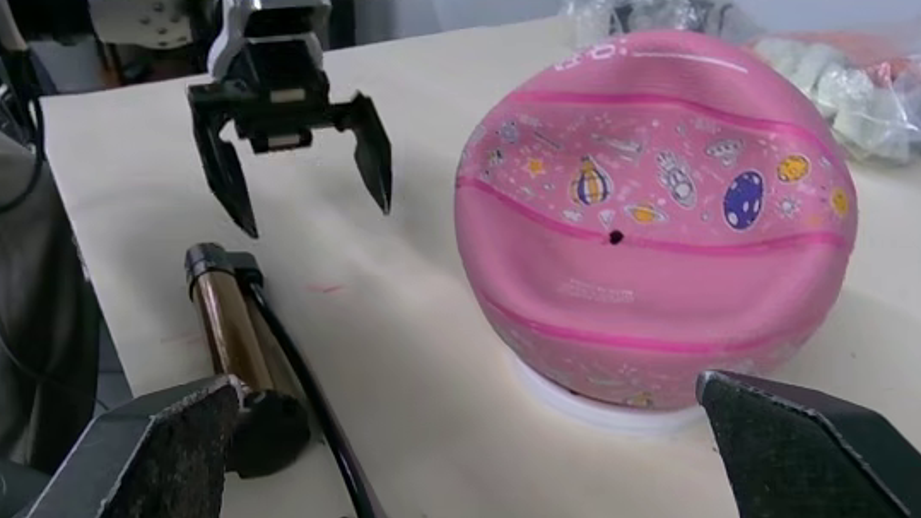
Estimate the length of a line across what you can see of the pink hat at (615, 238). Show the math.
Physical size ≈ 14.8 cm
Edges: (479, 301), (832, 140)
Size in pixels = √((832 - 479)² + (301 - 140)²) = 388 px
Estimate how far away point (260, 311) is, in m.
0.359
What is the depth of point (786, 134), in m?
0.248
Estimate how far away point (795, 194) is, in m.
0.243
